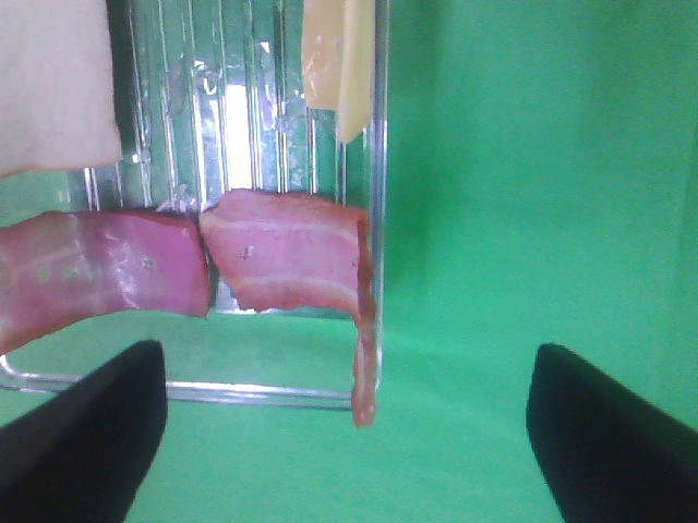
A hand reaching in from which edge of the photo is more likely to knock the bacon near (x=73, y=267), right or left? -> left
Cutting the print down the middle and keeping only the right piece, would you still have most of the bacon? -> no
